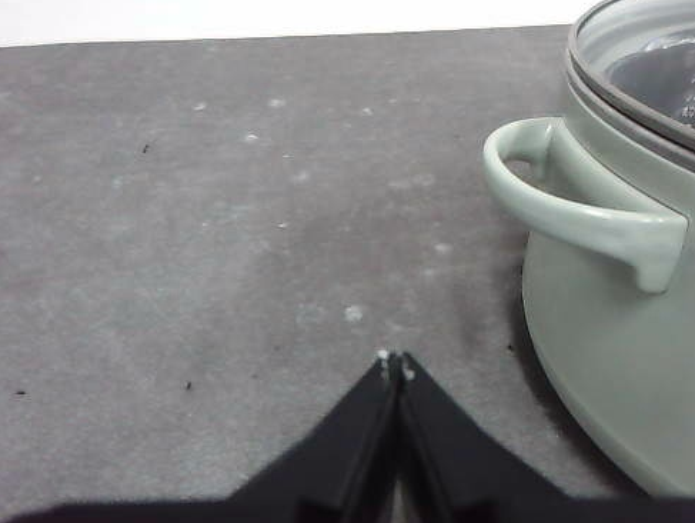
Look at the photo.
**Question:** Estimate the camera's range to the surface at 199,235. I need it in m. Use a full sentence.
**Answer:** In camera coordinates, the surface at 199,235 has a depth of 0.400 meters.

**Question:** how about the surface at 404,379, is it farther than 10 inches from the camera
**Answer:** no

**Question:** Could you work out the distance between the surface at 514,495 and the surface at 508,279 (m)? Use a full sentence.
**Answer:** Measured point to point, the surface at 514,495 and the surface at 508,279 are 0.277 meters apart.

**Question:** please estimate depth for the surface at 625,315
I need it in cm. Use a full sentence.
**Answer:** Along the camera's viewing axis, the surface at 625,315 is 19.3 centimeters out.

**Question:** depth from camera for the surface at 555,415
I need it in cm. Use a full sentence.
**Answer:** From the lens, the surface at 555,415 is about 26.9 centimeters away.

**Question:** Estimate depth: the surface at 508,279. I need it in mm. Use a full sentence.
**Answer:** From the lens, the surface at 508,279 is about 346 millimeters away.

